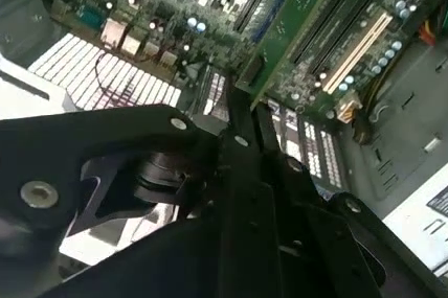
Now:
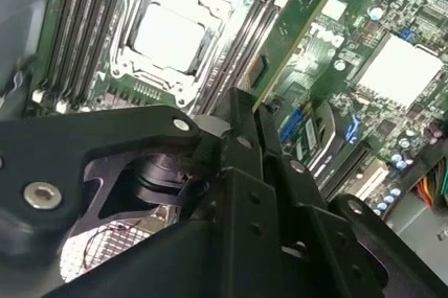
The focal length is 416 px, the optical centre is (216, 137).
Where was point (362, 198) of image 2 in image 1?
[365, 48]
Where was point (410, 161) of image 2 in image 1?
[414, 7]
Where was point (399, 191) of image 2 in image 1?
[400, 44]
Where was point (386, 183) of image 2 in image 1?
[388, 37]
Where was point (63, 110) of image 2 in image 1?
out of view
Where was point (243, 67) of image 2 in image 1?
out of view
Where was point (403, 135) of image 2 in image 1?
out of view
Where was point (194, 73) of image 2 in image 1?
out of view
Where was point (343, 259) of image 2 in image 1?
on the gripper
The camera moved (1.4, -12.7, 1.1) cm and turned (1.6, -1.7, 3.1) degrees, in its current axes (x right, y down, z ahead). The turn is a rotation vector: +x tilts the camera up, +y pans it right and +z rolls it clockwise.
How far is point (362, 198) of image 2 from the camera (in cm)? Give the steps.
Match in image 1: (365, 48)
Lens distortion: small
Without the rotation = (365, 48) rotated by (-1.6, 1.7, -3.1) degrees = (373, 51)
Parallax in y = 51 - 198 = -147 px
Pixels from centre = 51 - 137 = -86 px
Depth = (focal length × move down - pixels from centre × move ahead) / parallax = (416 × (-12.7) - (-86) × 1.1) / (-147) = (-5283.2 - (-94.6)) / (-147) = -5188.6 / (-147) = 35.3 cm
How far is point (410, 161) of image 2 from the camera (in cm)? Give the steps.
Match in image 1: (414, 7)
Lens distortion: small
Without the rotation = (414, 7) rotated by (-1.6, 1.7, -3.1) degrees = (420, 7)
Parallax in y = 7 - 161 = -154 px
Pixels from centre = 7 - 137 = -130 px
Depth = (focal length × move down - pixels from centre × move ahead) / parallax = (416 × (-12.7) - (-130) × 1.1) / (-154) = (-5283.2 - (-143)) / (-154) = -5140.2 / (-154) = 33.4 cm
